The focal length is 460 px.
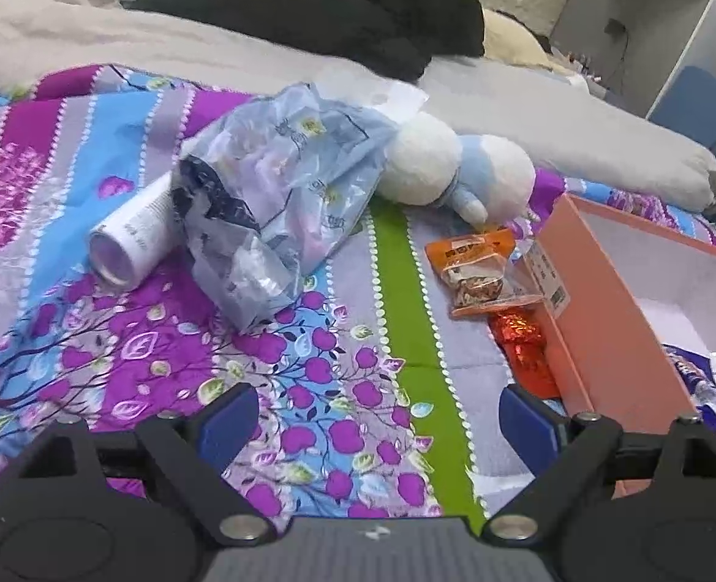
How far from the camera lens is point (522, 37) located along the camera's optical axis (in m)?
1.09

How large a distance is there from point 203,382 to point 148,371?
0.04 metres

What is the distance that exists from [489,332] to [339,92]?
299 millimetres

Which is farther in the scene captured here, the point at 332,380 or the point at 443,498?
the point at 332,380

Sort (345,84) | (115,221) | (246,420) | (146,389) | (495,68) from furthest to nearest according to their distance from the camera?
(495,68) → (345,84) → (115,221) → (146,389) → (246,420)

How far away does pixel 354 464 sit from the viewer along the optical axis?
0.922ft

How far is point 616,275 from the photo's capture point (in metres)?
0.33

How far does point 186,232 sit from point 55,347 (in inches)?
5.10

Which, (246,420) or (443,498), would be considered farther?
(443,498)

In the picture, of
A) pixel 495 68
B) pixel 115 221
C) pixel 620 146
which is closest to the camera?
pixel 115 221

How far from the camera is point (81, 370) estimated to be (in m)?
0.26

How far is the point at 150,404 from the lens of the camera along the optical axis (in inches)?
10.48

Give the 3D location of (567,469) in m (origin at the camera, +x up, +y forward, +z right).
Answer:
(-0.032, 0.072, 0.037)

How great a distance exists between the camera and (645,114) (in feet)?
5.57

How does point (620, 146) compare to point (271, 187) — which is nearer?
point (271, 187)

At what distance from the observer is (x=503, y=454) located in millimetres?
322

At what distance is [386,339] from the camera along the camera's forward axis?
1.237ft

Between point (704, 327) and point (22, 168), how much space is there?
0.88m

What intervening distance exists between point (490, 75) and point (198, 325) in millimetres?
803

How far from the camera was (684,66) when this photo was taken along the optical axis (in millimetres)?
1469

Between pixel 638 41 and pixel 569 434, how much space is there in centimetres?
237.0

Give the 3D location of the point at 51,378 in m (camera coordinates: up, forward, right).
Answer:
(-0.059, 0.254, -0.205)

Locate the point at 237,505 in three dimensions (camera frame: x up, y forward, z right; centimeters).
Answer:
(-3.4, 6.5, -1.9)
